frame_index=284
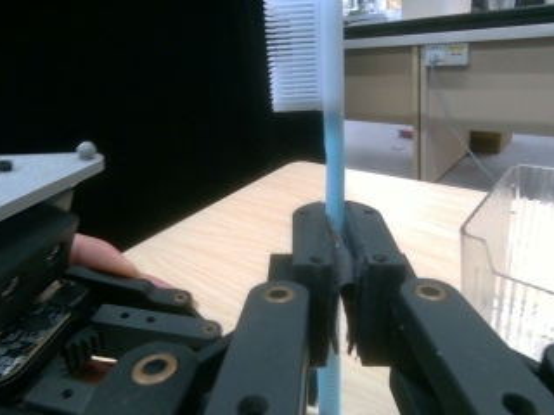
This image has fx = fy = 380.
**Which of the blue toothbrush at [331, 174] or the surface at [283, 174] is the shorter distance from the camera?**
The blue toothbrush at [331, 174]

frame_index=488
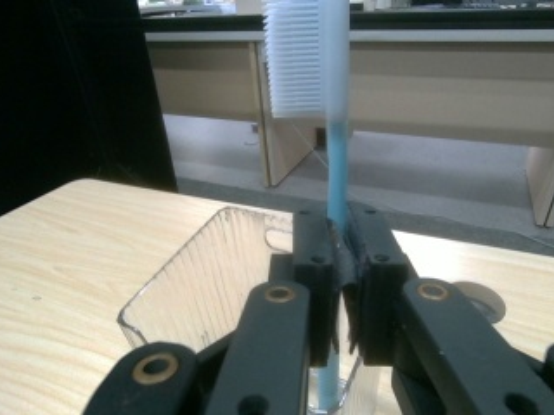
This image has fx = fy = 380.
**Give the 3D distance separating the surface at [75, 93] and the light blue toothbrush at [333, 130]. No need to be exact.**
~1.45 metres

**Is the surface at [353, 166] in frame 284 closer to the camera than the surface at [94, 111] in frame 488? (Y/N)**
N

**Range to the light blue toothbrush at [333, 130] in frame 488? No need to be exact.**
~0.09 metres

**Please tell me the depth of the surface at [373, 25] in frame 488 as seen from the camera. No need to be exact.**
~0.91 metres

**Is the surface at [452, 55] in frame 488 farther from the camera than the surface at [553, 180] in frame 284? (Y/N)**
Y

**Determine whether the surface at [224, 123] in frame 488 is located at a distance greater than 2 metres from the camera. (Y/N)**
Y

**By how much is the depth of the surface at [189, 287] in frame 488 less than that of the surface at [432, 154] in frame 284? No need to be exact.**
1.57 metres

